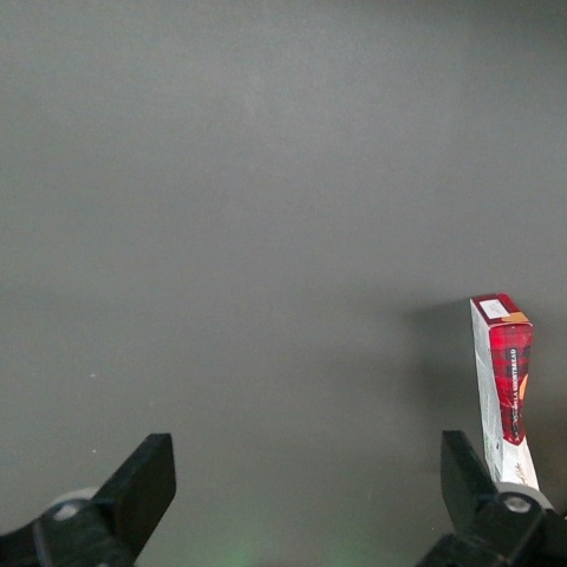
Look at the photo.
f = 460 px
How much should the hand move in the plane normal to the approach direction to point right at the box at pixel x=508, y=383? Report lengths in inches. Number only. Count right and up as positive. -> [6.9, -3.2]
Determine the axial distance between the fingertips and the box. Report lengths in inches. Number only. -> 10.2
